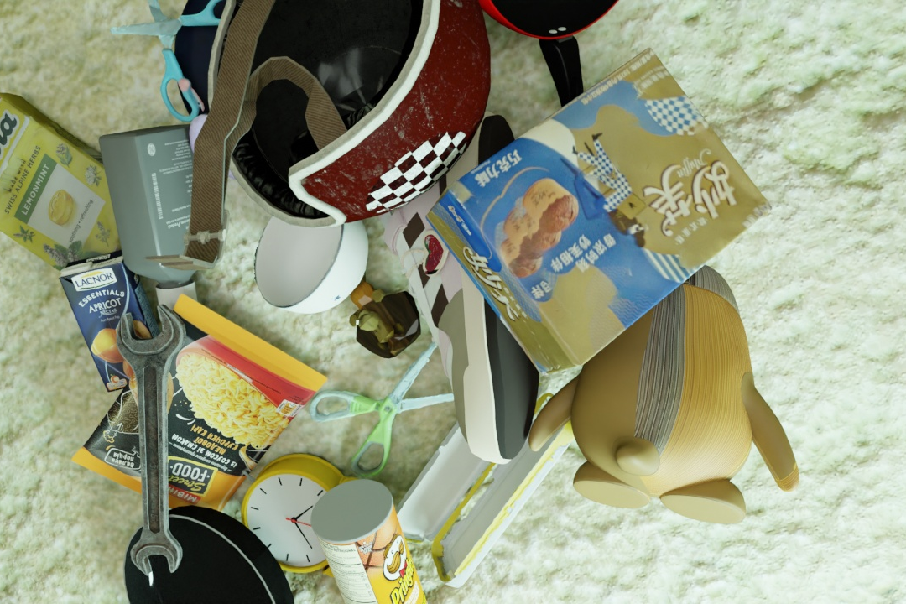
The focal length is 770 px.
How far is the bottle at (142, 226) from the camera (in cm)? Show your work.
Edge pixels: (142, 128), (172, 307)
Real size across the line of sight ≈ 16.7 cm
Size in the image = √((172 − 142)² + (307 − 128)²) = 181 px
Distance from the camera = focal length × real size ÷ size in the image = 770 × 16.7 ÷ 181 = 71.0 cm
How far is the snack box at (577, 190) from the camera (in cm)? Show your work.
Edge pixels: (483, 297), (712, 127)
Real size across the line of sight ≈ 21.4 cm
Size in the image = √((712 − 483)² + (297 − 127)²) = 285 px
Distance from the camera = focal length × real size ÷ size in the image = 770 × 21.4 ÷ 285 = 57.8 cm
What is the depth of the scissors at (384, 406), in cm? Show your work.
Edge pixels: (309, 404), (436, 348)
Real size across the line of sight ≈ 13.3 cm
Size in the image = √((436 − 309)² + (404 − 348)²) = 139 px
Distance from the camera = focal length × real size ÷ size in the image = 770 × 13.3 ÷ 139 = 73.7 cm
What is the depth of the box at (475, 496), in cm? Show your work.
Edge pixels: (568, 424), (445, 584)
Real size across the line of sight ≈ 18.7 cm
Size in the image = √((568 − 445)² + (584 − 424)²) = 202 px
Distance from the camera = focal length × real size ÷ size in the image = 770 × 18.7 ÷ 202 = 71.3 cm
